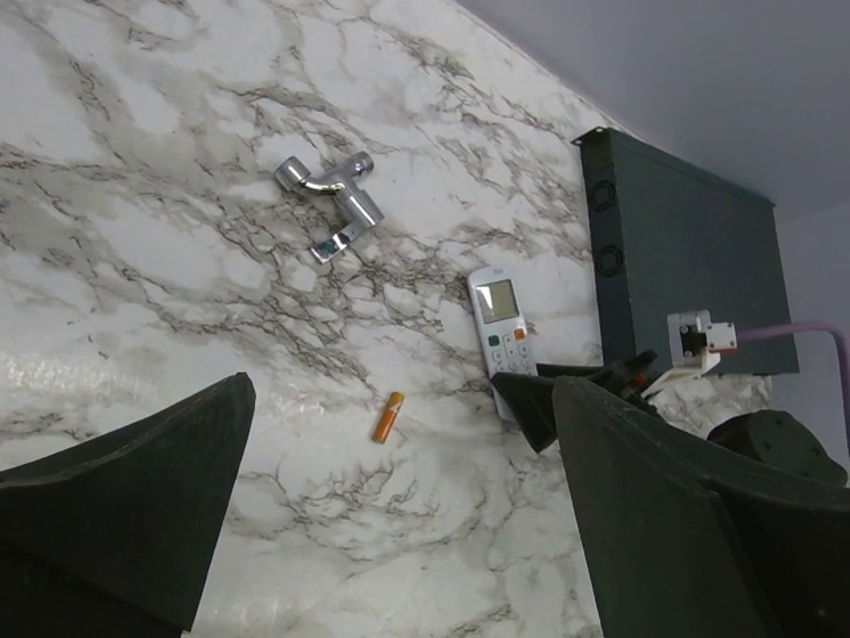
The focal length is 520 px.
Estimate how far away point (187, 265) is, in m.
0.354
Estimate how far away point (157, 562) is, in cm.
9.6
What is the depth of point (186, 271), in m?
0.353
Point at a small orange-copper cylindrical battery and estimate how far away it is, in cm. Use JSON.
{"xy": [396, 398], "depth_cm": 42.4}
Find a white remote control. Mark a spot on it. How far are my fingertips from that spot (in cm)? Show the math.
Where the fingertips would meet: pixel (406, 391), depth: about 14.9 cm
White remote control: pixel (502, 332), depth: about 48.3 cm
Forward = object depth - fingertip depth = 48.3 - 14.9 = 33.4 cm
Right of the fingertips: about 7.5 cm
Down from the fingertips: about -1.2 cm
Distance = sqrt(forward^2 + right^2 + down^2) = sqrt(33.4^2 + 7.5^2 + (-1.2)^2) = 34.3 cm
